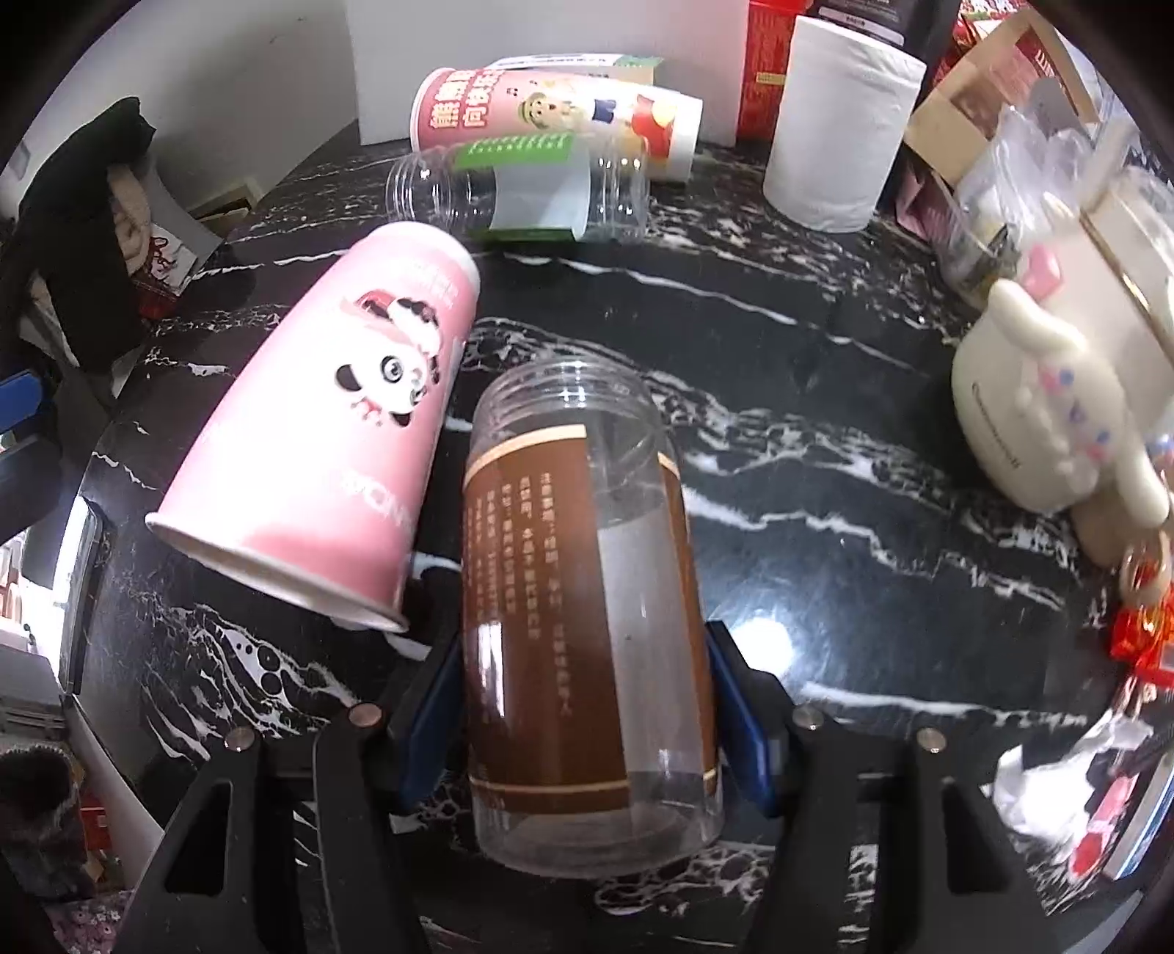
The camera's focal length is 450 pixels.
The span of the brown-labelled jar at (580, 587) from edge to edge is 5.2 centimeters.
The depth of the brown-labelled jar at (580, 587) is 8.5 centimeters.
